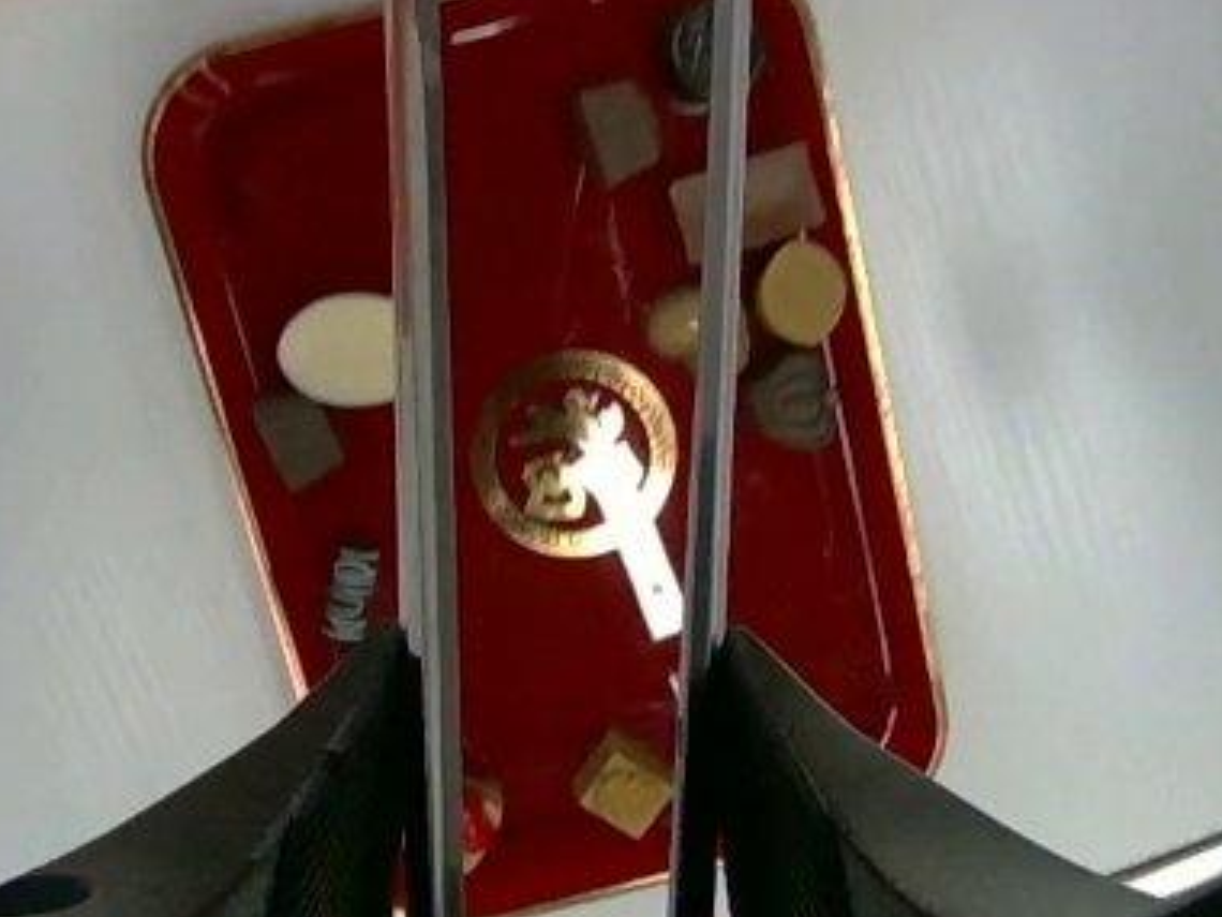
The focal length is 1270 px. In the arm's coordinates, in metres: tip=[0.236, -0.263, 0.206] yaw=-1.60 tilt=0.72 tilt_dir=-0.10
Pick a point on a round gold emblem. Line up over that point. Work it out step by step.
Round gold emblem: pixel (574, 455)
Going straight down, the gripper lands at: (519, 462)
Offset right in the image ≈ 0.015 m
Offset up in the image ≈ 0.002 m
Image right, in the arm's axes = (cos(yaw), sin(yaw)) = (cos(-1.60), sin(-1.60)) = (-0.029, -1.000)
Image up, in the arm's axes = (-sin(yaw), cos(yaw)) = (1.000, -0.029)
Move = offset right · image right + offset up · image up = 0.015 · (-0.029, -1.000) + 0.002 · (1.000, -0.029) = (0.002, -0.015) m
Target = tip + move = (0.236, -0.263) + (0.002, -0.015) = (0.238, -0.278) m
Distance to move = √(0.002² + (-0.015)²) = 0.015 m
Lined up to begin with (within 0.02 m)? 0.015 < 0.02, so yes
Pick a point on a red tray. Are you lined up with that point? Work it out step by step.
Red tray: pixel (268, 133)
Going straight down, the gripper lands at: (519, 462)
Offset right in the image ≈ -0.064 m
Offset up in the image ≈ 0.085 m
Image right, in the arm's axes = (cos(yaw), sin(yaw)) = (cos(-1.60), sin(-1.60)) = (-0.029, -1.000)
Image up, in the arm's axes = (-sin(yaw), cos(yaw)) = (1.000, -0.029)
Move = offset right · image right + offset up · image up = -0.064 · (-0.029, -1.000) + 0.085 · (1.000, -0.029) = (0.087, 0.062) m
Target = tip + move = (0.236, -0.263) + (0.087, 0.062) = (0.323, -0.201) m
Distance to move = √(0.087² + 0.062²) = 0.107 m
Lined up (within 0.02 m)? 0.107 ≥ 0.02, so no
